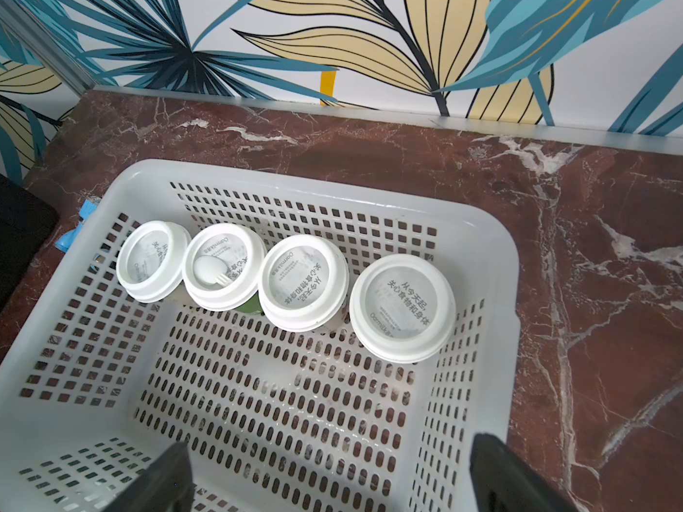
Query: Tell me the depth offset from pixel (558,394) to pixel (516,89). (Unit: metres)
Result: 0.09 m.
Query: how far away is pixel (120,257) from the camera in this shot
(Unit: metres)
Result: 0.29 m.
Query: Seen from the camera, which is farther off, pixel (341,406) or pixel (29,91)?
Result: Pixel (29,91).
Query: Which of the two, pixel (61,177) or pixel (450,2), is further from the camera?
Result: Pixel (61,177).
